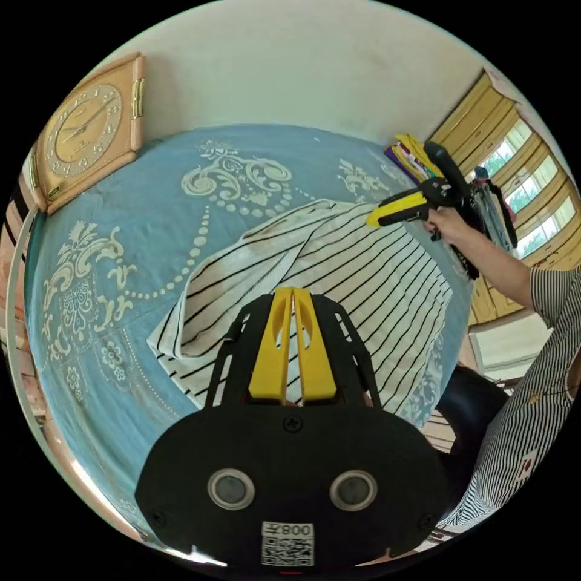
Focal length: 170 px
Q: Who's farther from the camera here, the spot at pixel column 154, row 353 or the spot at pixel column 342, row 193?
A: the spot at pixel column 342, row 193
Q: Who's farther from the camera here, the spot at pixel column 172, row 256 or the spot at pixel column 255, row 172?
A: the spot at pixel column 255, row 172
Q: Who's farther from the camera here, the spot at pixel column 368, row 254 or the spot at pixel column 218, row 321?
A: the spot at pixel column 368, row 254
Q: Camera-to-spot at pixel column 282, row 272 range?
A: 239 millimetres
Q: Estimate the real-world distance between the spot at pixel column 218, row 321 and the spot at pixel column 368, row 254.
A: 275 millimetres
